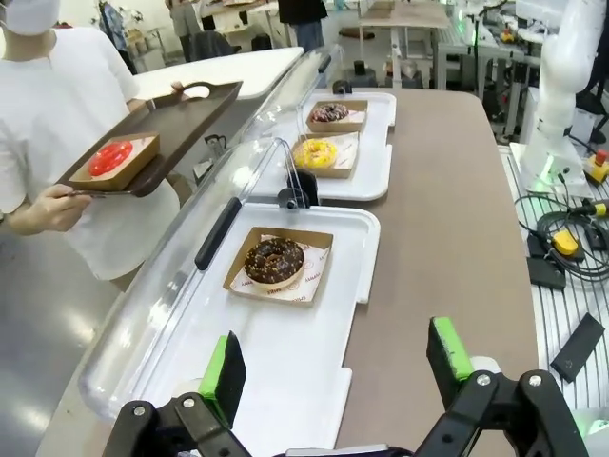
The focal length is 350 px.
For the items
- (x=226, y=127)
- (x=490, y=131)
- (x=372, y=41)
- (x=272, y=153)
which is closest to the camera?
(x=272, y=153)

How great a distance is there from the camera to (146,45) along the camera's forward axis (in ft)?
17.621

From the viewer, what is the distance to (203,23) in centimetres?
430.7

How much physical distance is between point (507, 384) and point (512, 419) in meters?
0.013

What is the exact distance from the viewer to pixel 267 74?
1.282 metres

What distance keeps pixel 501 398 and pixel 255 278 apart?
0.437 metres

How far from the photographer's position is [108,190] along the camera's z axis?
1.586ft

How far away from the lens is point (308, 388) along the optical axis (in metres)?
0.400

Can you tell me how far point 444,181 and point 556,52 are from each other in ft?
1.405

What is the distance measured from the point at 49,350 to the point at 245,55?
199.5 centimetres

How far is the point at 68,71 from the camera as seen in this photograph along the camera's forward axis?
547 mm

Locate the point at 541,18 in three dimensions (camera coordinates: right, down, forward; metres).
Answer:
(1.561, -1.404, 1.540)

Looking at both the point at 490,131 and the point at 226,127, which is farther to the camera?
the point at 226,127

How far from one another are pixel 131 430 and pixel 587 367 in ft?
2.317

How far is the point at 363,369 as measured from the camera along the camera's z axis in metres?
0.416

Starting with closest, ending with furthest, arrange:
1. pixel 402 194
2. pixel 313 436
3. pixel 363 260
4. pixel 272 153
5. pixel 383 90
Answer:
pixel 313 436
pixel 272 153
pixel 363 260
pixel 402 194
pixel 383 90

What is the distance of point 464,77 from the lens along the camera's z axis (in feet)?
8.820

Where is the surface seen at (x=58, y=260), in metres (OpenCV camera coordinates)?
(-1.797, 0.200, 2.080)

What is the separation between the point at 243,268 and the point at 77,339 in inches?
66.05

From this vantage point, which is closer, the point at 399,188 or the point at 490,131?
the point at 399,188

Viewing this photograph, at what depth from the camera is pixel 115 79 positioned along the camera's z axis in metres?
0.689

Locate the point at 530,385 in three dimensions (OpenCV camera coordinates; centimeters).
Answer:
(7.4, 4.9, 8.7)

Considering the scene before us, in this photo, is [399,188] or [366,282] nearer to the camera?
[366,282]
